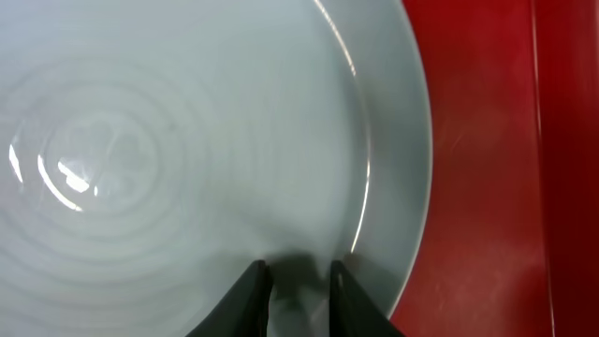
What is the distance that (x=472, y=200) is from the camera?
111mm

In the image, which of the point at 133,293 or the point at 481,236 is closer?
the point at 133,293

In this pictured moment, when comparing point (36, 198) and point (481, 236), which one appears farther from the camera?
point (481, 236)

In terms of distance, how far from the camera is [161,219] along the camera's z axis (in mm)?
92

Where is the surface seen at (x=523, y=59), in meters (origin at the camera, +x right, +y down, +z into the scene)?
(0.083, -0.041, 0.112)

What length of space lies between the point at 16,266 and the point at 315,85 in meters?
0.101

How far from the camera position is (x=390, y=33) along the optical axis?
97 millimetres

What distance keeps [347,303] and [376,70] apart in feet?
0.232

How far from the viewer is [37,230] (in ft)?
0.281

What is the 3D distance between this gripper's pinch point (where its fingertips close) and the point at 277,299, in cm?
1.2

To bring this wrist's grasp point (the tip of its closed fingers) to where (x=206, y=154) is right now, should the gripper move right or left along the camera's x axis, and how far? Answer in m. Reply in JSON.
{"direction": "left", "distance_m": 0.028}

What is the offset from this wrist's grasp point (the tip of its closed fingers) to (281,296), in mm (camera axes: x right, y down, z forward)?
(-5, 8, 4)

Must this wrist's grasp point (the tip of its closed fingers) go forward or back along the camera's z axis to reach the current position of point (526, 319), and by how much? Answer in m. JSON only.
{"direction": "forward", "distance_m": 0.024}

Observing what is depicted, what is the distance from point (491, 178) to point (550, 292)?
0.053 meters

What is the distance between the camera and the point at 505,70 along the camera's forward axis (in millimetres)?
110

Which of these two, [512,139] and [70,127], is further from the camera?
[512,139]

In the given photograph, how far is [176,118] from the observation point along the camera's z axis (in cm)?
8.9

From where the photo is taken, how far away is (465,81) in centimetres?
10.8

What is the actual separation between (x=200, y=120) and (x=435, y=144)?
0.079 metres

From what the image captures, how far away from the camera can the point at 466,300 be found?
0.114 meters

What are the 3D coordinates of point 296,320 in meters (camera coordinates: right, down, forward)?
(-0.001, 0.050, 0.100)

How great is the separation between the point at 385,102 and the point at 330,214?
1.61 inches

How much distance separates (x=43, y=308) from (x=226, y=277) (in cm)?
5.2

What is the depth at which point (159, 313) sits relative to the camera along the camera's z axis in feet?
0.307

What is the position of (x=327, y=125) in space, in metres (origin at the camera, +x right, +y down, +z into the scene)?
(0.008, -0.014, 0.098)
